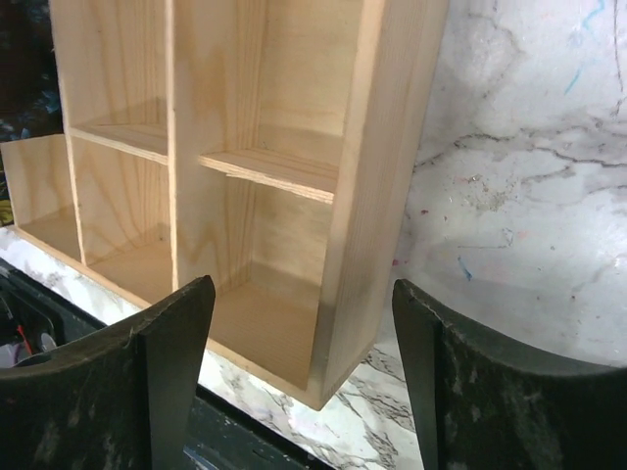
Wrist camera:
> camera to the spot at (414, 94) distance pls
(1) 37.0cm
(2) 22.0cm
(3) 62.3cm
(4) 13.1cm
4
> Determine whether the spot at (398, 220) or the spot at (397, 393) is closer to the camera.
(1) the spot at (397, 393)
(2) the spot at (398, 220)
2
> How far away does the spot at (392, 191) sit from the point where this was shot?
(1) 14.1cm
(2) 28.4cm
1
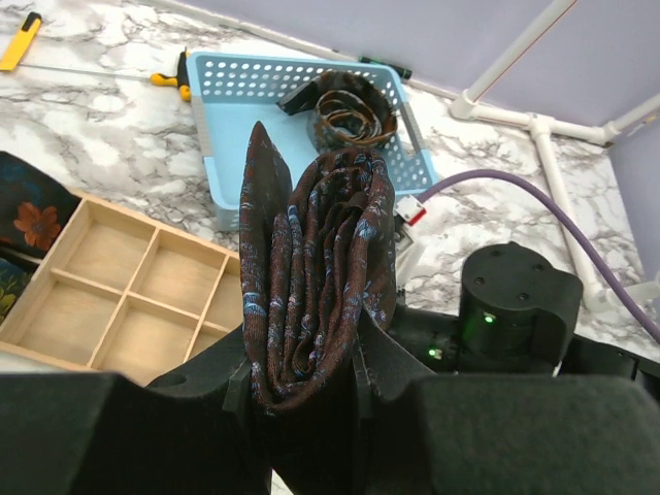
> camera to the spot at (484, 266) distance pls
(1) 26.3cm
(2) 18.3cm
1
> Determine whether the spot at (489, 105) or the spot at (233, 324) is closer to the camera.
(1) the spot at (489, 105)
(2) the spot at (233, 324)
2
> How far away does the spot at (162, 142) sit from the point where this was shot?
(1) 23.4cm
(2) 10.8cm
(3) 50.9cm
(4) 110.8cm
3
